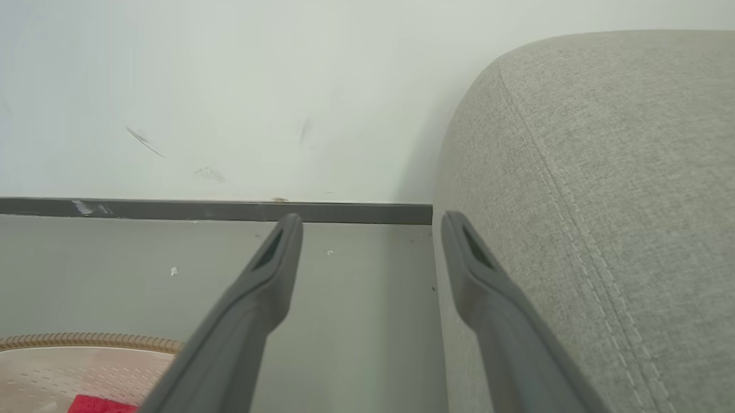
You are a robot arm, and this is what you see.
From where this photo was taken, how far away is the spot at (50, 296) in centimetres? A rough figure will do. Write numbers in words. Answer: Fifty centimetres.
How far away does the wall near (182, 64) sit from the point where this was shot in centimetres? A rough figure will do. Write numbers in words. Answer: Forty-one centimetres.
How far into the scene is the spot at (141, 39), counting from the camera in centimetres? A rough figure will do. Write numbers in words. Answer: Thirty-nine centimetres.
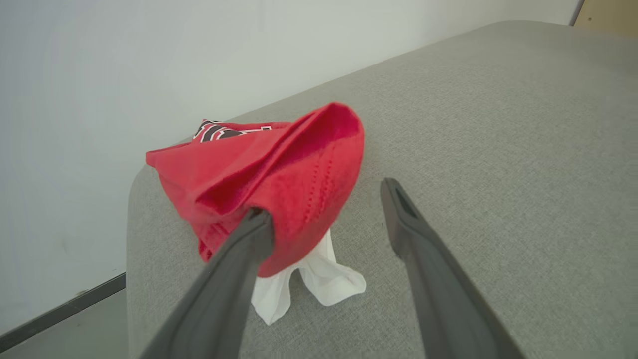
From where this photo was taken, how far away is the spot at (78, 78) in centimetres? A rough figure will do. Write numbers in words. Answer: Thirty-three centimetres.
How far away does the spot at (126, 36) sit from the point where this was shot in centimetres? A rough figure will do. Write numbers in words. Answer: Thirty-two centimetres.
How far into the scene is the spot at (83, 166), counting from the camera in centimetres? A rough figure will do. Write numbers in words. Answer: Forty centimetres.
